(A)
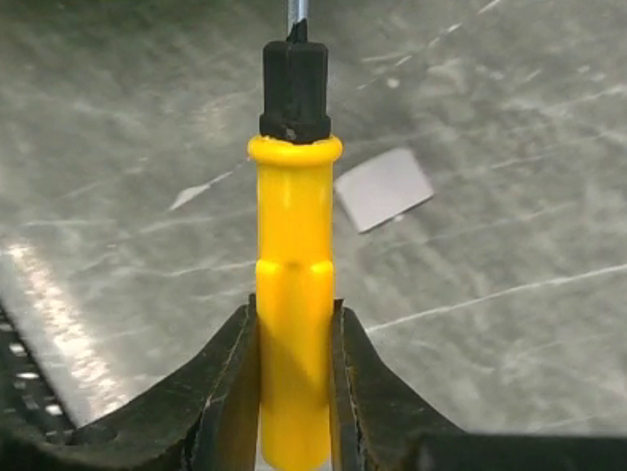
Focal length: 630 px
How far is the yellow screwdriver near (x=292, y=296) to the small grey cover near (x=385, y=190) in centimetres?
Between the yellow screwdriver near (x=292, y=296) and the small grey cover near (x=385, y=190), the distance is 23.5 cm.

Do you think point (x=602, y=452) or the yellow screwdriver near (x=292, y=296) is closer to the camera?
The nearer to the camera, of point (x=602, y=452) and the yellow screwdriver near (x=292, y=296), is point (x=602, y=452).

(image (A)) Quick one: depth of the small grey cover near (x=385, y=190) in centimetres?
The small grey cover near (x=385, y=190) is at a depth of 35.6 cm.

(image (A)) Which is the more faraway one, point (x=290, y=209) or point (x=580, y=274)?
Comparing point (x=580, y=274) and point (x=290, y=209), the more distant object is point (x=580, y=274).

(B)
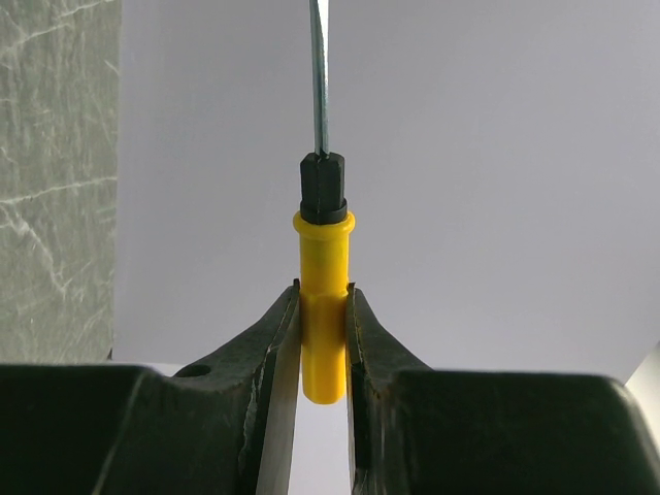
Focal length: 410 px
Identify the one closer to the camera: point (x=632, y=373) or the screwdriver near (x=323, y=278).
From the camera's viewpoint, the closer of point (x=632, y=373) and the screwdriver near (x=323, y=278) is the screwdriver near (x=323, y=278).

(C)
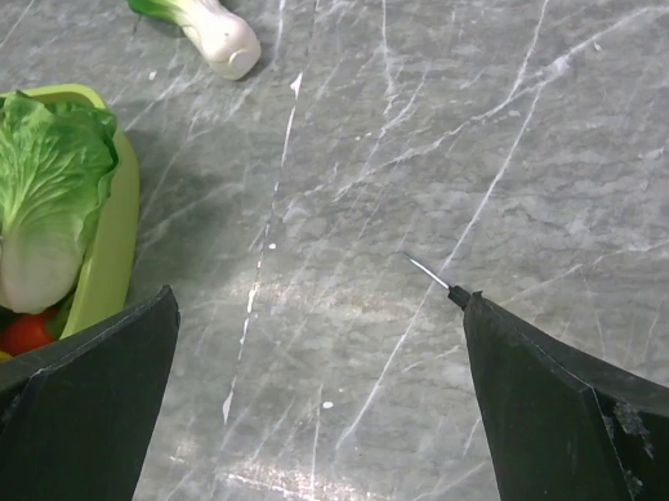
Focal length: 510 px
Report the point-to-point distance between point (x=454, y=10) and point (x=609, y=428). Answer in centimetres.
The distance from point (x=454, y=10) to point (x=609, y=428) is 45.7 cm.

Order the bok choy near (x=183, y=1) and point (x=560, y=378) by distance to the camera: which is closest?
Between the bok choy near (x=183, y=1) and point (x=560, y=378), the one more in the foreground is point (x=560, y=378).

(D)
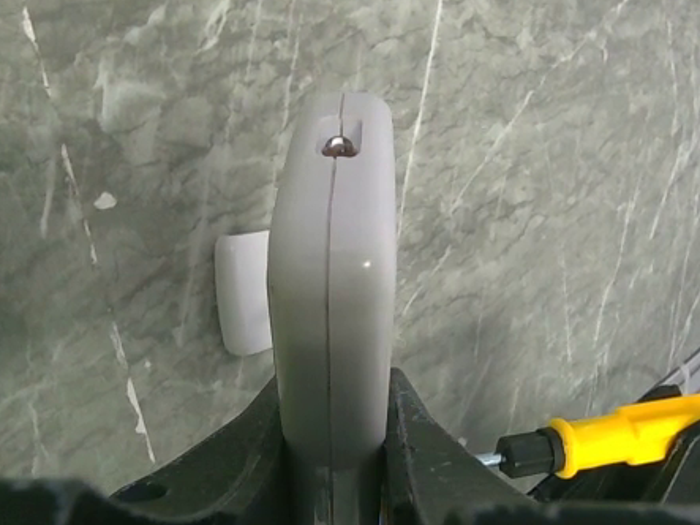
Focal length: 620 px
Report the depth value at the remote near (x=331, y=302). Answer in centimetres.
The depth at the remote near (x=331, y=302) is 7.9 cm.

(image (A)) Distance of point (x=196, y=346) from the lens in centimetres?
As far as I can tell, point (x=196, y=346) is 33.4 cm from the camera.

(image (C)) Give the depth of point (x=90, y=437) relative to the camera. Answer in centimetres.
Point (x=90, y=437) has a depth from the camera of 10.1 cm.

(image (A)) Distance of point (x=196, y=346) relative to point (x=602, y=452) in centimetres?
The segment joining point (x=602, y=452) and point (x=196, y=346) has a length of 31.4 cm.

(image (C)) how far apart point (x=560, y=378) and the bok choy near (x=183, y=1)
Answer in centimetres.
The distance from point (x=560, y=378) to the bok choy near (x=183, y=1) is 51.5 cm.

